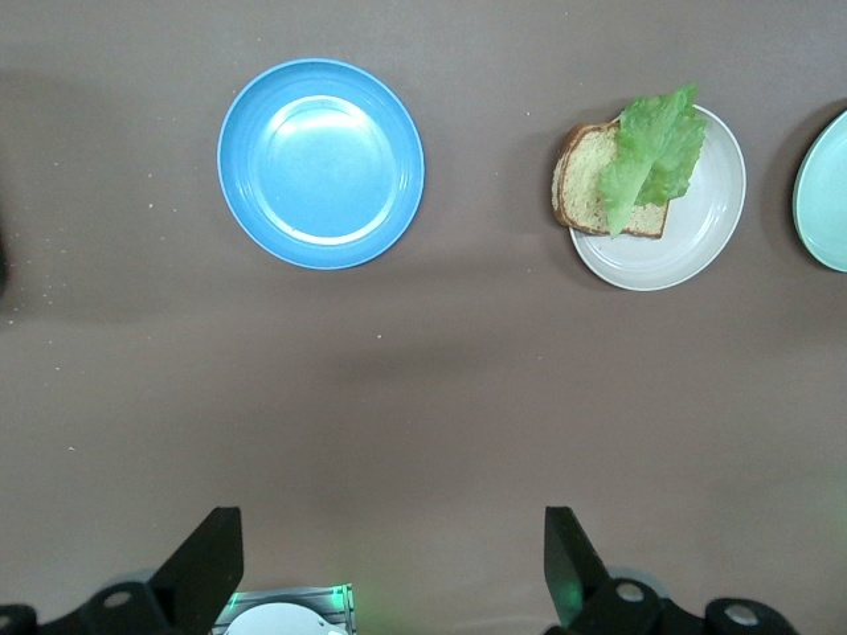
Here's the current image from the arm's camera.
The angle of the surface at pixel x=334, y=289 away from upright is 90 degrees.
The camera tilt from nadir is 18 degrees.
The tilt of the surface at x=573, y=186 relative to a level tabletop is 9 degrees.
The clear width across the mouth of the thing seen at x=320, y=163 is 18.9 centimeters.
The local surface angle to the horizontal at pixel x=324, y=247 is 23 degrees.
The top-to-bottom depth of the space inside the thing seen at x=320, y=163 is 1.6 centimeters.
